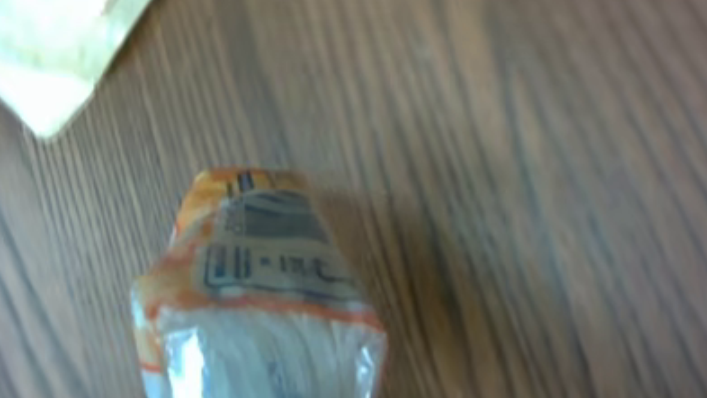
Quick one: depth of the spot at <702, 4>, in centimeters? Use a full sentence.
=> Relative to the camera, the spot at <702, 4> sits at a depth of 18.0 cm.
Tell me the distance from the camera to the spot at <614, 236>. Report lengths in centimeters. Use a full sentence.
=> In camera coordinates, the spot at <614, 236> has a depth of 18.1 cm.
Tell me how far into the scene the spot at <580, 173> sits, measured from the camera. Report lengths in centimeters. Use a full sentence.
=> Seen from the camera, the spot at <580, 173> lies at a depth of 18.2 cm.
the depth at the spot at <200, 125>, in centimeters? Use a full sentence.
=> In camera coordinates, the spot at <200, 125> has a depth of 18.9 cm.
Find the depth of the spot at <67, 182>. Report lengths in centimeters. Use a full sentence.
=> The camera is separated from the spot at <67, 182> by 19.2 cm.
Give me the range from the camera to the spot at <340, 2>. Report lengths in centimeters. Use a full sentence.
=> Seen from the camera, the spot at <340, 2> lies at a depth of 18.7 cm.
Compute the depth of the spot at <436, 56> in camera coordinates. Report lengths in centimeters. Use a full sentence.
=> The range from the camera to the spot at <436, 56> is 18.5 cm.
